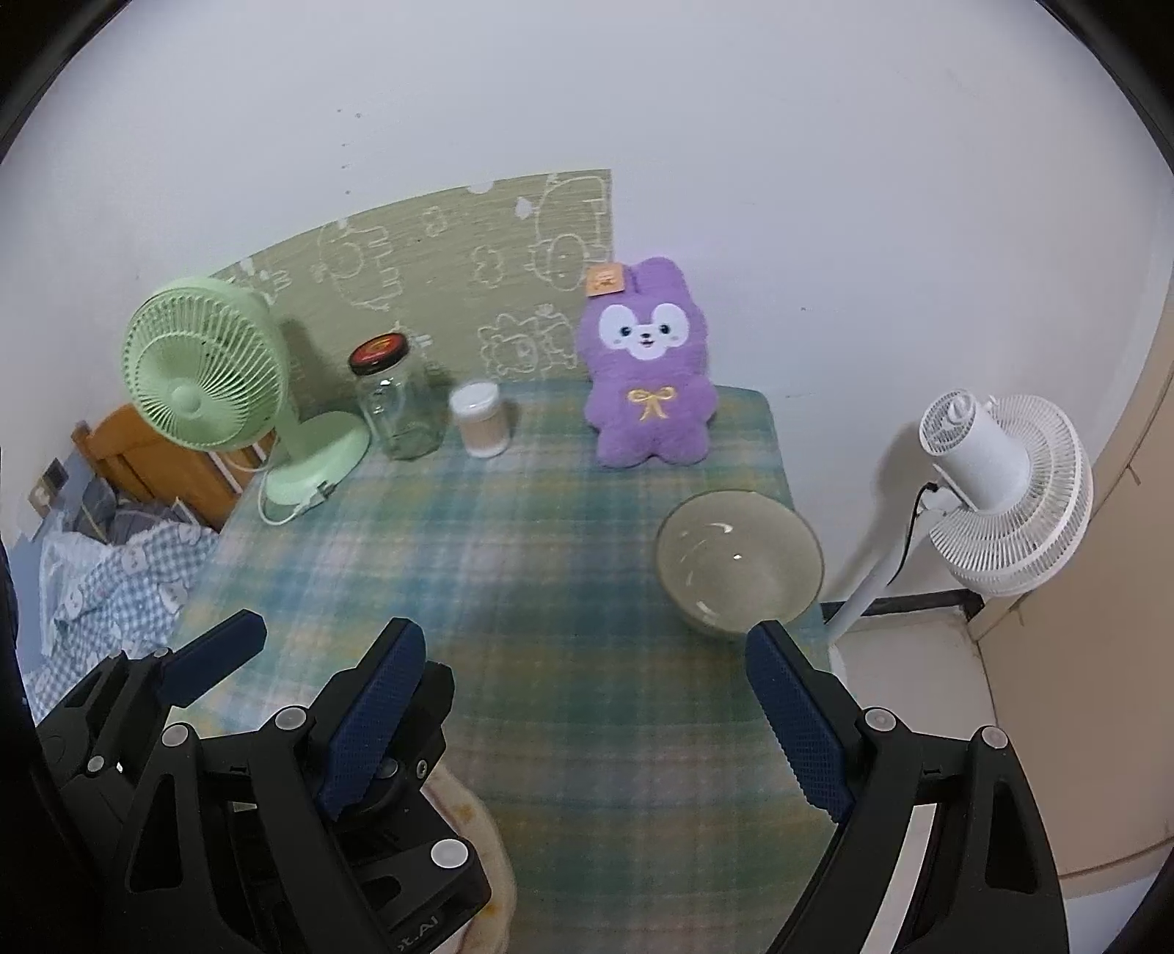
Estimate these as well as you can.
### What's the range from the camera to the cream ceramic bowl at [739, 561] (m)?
Around 0.348m

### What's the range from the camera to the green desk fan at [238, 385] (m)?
Around 0.334m

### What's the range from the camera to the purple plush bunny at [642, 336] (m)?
Around 0.422m

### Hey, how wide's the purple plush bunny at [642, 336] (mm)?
Around 123mm

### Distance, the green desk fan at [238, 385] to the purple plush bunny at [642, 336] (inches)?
Around 15.9in

